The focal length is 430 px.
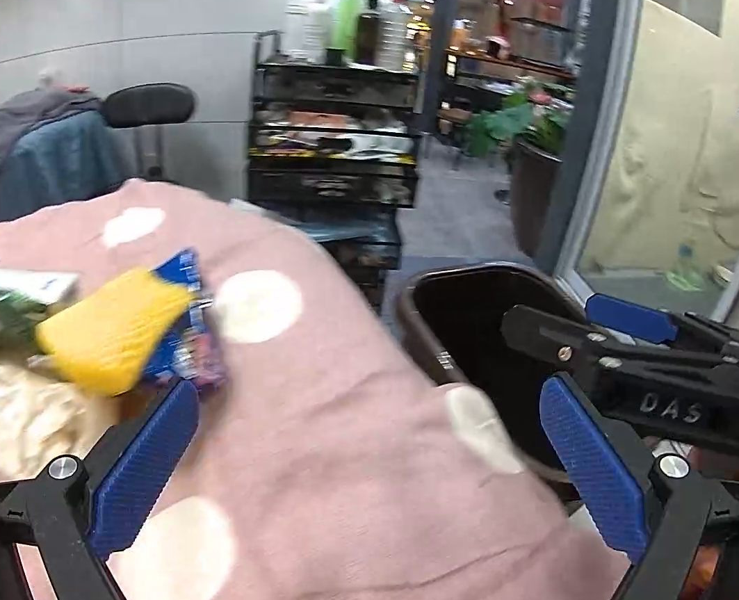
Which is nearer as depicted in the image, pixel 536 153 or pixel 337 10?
pixel 337 10

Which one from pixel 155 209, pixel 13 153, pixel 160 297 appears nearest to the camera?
pixel 160 297

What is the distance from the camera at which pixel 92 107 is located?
0.961 meters

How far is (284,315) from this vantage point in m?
0.298

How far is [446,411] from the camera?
239 mm

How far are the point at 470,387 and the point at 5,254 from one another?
449 mm

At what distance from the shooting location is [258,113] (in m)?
0.791

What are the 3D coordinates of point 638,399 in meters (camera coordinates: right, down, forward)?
(0.087, 0.035, 0.117)

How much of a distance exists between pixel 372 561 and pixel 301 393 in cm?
11.0

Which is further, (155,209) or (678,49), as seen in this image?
(678,49)

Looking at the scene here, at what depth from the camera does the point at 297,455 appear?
20.2 cm

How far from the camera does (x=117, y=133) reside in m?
1.137

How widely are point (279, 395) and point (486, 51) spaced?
14.665 feet

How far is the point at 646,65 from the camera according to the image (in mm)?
1202

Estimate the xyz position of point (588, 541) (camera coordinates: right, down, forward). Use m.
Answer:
(0.111, 0.127, 0.173)

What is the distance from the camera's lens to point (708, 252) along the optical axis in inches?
70.40

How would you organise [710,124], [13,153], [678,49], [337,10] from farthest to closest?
[710,124], [678,49], [337,10], [13,153]

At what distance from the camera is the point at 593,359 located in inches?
5.27

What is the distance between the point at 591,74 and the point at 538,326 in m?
1.633

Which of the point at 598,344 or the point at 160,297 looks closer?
the point at 598,344

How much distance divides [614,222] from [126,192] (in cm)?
179.2

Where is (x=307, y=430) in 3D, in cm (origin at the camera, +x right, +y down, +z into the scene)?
(-3.2, 6.8, 21.5)

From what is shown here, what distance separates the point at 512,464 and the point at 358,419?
3.83 inches
